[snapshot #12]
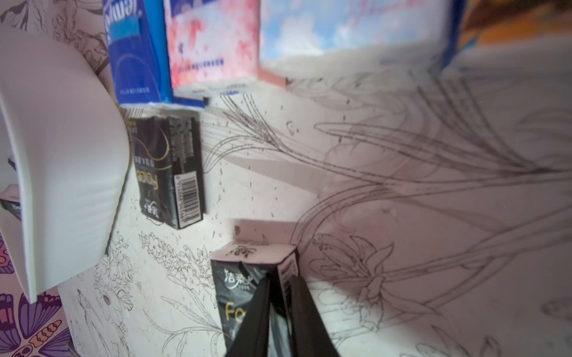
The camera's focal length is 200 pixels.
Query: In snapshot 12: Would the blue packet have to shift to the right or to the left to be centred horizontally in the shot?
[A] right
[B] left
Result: [A]
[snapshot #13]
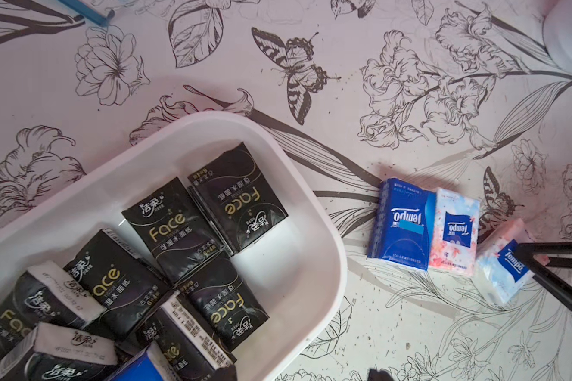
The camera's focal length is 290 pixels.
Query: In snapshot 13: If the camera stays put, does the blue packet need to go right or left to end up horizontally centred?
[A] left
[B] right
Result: [A]
